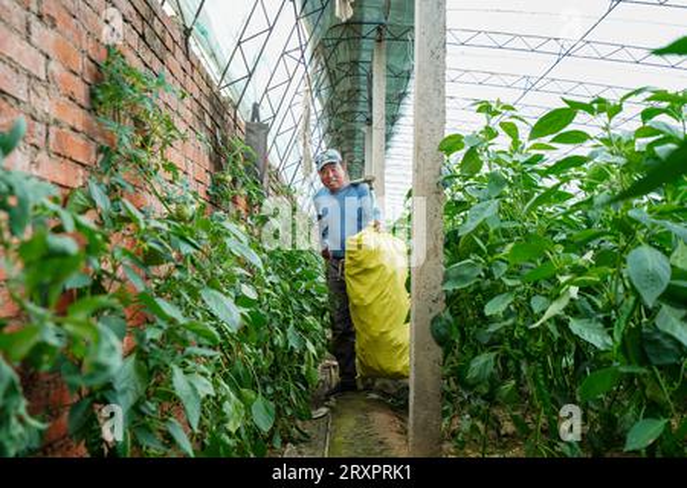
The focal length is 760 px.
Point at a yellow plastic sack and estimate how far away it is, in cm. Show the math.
Position in the image: (379, 302)
Edge pixels: (371, 226), (385, 377)
Size in pixels = sqrt((385 - 371)**2 + (377 - 226)**2) = 152 px
True size ~ 97.8 cm
Depth = focal length * true size / size in pixels = 760 * 97.8 / 152 = 489.0 cm
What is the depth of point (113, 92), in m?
3.37
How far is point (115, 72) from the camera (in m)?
3.41
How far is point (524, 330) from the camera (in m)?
3.56
